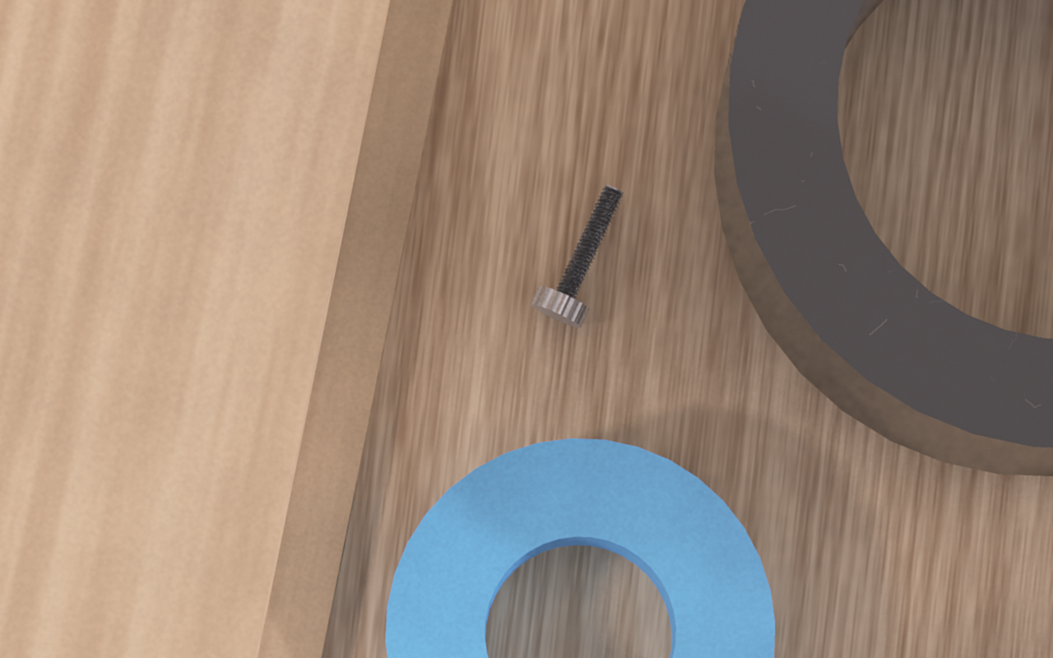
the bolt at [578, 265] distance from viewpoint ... 72.7 cm
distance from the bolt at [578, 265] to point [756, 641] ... 7.3 cm
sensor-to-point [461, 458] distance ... 72.9 cm
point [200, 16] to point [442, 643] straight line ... 17.1 cm
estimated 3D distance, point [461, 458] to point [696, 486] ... 4.4 cm
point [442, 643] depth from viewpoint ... 70.6 cm
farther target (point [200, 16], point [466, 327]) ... Point [466, 327]
